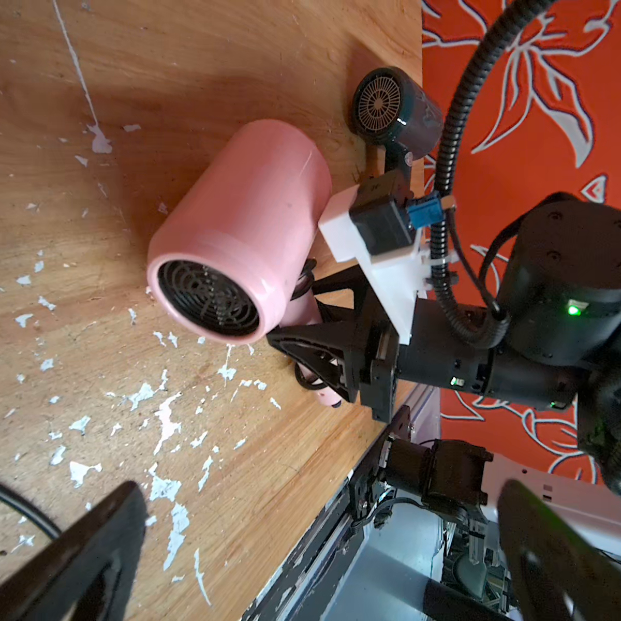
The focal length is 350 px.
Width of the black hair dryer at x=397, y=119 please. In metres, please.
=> Just about 0.096 m.
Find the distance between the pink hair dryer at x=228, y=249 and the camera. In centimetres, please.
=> I'd say 14.0 cm.
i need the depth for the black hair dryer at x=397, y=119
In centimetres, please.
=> Estimated at 33.0 cm.
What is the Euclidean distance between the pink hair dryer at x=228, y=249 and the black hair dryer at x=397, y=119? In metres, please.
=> Approximately 0.261 m.
